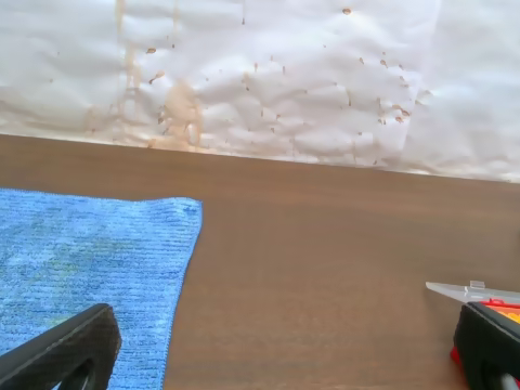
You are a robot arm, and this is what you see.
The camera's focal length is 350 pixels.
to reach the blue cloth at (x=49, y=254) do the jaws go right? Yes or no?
no
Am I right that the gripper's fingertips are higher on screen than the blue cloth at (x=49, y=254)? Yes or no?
No.
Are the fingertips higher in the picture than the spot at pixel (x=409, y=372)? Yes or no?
Yes.
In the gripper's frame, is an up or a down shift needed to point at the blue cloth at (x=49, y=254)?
Move the gripper down.
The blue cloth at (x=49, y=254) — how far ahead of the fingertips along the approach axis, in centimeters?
That'd be 19.9 cm.
